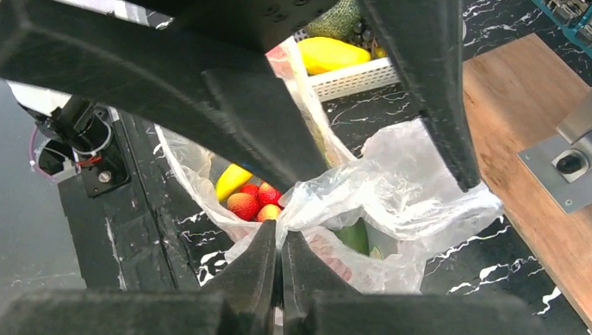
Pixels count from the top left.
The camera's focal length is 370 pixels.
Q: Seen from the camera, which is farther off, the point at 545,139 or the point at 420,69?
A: The point at 545,139
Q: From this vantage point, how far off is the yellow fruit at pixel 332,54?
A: 57.2 centimetres
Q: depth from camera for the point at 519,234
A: 48.8 centimetres
